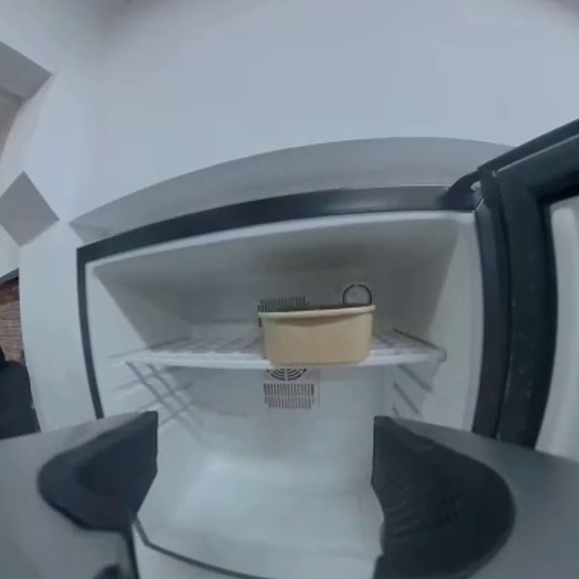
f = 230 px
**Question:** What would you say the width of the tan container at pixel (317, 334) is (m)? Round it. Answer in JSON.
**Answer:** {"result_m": 0.05}

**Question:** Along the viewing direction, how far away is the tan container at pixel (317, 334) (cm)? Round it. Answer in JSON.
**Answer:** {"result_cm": 19}

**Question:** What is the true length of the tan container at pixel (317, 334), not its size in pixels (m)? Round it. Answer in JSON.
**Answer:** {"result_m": 0.09}

